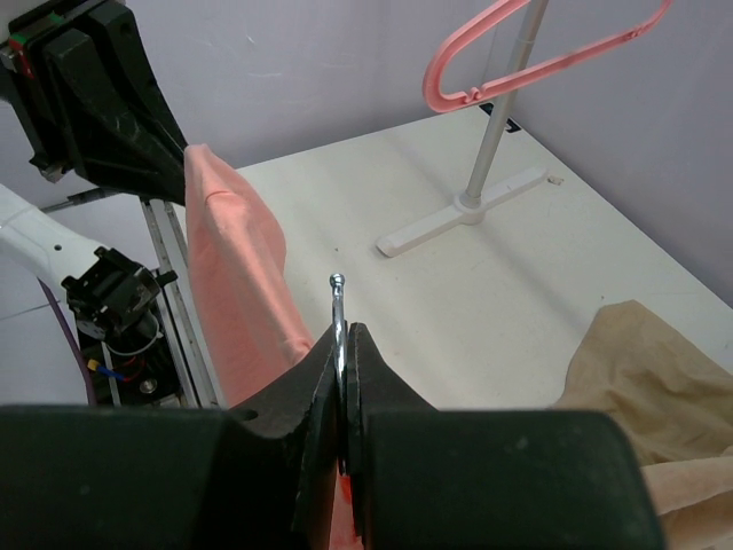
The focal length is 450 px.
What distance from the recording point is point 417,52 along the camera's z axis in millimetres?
846

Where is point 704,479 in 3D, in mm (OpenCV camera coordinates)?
(205, 120, 269)

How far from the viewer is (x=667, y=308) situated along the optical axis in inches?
26.18

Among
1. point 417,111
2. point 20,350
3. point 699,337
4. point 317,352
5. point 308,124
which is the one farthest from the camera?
point 417,111

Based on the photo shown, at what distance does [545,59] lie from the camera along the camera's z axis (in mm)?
824

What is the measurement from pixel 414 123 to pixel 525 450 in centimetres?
96.0

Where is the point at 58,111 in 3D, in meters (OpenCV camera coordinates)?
(-0.169, -0.093, 0.244)

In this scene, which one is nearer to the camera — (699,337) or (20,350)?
(20,350)

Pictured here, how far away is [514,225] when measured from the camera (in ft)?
2.48

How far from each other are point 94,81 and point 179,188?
7.4 centimetres

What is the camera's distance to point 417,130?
911mm

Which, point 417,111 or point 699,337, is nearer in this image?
point 699,337

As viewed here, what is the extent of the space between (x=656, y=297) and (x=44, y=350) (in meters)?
0.87

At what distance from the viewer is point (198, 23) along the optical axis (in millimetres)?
640

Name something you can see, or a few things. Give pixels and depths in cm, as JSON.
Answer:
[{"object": "t-shirt", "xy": [235, 264], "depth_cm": 20.4}]

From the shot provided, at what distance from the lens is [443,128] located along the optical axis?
0.92 metres

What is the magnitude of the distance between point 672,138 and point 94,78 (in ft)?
2.52

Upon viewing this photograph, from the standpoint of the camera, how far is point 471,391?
1.877 feet
